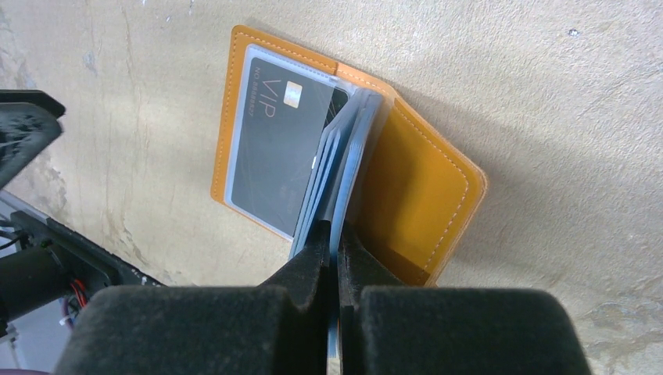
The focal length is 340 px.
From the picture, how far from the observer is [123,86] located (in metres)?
0.24

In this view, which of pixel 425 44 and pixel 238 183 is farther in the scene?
pixel 238 183

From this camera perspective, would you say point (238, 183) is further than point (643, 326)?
Yes

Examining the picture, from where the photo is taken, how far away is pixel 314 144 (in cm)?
16.1

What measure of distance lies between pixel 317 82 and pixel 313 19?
0.100 ft

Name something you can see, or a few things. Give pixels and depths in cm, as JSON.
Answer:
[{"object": "dark credit card marked VIP", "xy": [277, 148], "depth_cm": 17.3}, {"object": "card holder", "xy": [422, 195], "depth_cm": 11.7}]

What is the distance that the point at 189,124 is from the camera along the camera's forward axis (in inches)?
8.55

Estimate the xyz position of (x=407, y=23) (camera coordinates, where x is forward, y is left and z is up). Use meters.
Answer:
(0.136, -0.028, 0.068)

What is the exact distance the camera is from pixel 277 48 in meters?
0.16

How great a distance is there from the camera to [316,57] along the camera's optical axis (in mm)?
155

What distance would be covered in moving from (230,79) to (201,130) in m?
0.05

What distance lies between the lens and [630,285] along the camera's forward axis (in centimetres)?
12.7

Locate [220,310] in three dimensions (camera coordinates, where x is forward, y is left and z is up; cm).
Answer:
(3.3, 1.2, -1.2)

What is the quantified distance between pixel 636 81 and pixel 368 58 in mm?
95

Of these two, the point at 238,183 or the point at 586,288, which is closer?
the point at 586,288

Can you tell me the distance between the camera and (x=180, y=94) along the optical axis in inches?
8.37

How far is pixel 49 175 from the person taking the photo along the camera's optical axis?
344 millimetres

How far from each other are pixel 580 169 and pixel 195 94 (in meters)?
0.20
